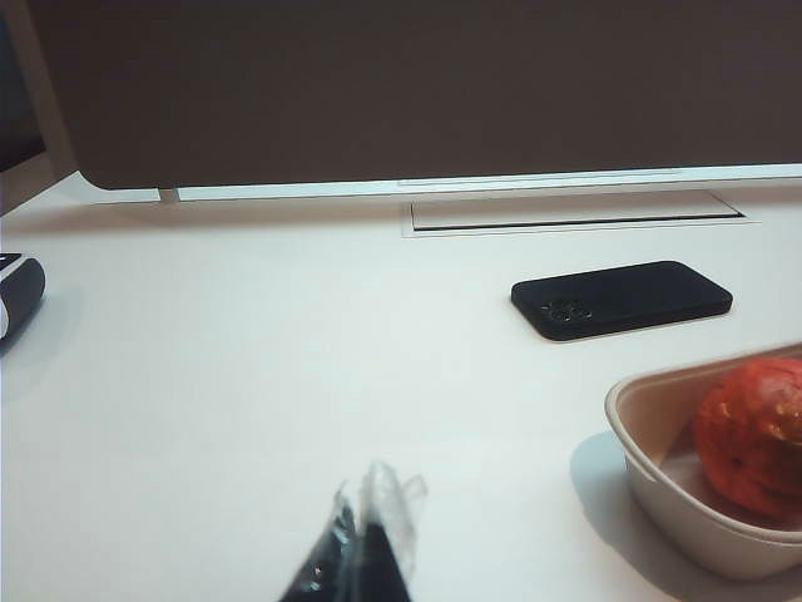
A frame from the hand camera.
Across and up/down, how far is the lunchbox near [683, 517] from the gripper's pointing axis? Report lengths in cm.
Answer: 12.3cm right, 11.7cm down
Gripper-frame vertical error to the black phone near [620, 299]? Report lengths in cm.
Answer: 14.2cm down
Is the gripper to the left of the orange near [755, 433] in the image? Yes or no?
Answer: Yes
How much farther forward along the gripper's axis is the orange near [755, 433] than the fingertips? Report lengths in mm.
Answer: 133mm
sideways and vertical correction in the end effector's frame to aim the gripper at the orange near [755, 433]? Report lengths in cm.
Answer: 16.2cm right, 9.6cm down
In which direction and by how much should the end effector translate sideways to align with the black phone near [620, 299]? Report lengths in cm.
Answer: 17.5cm right
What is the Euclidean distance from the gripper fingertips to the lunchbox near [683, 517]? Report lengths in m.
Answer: 0.199m
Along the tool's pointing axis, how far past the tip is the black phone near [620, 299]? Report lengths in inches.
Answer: 13.5in
